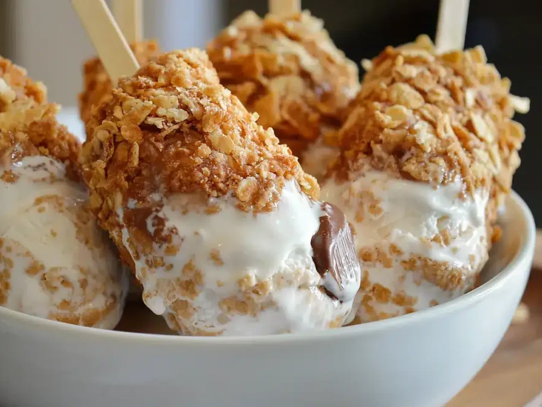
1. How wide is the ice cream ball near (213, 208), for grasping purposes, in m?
Around 0.047 meters.
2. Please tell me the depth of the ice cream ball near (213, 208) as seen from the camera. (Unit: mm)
Around 247 millimeters.
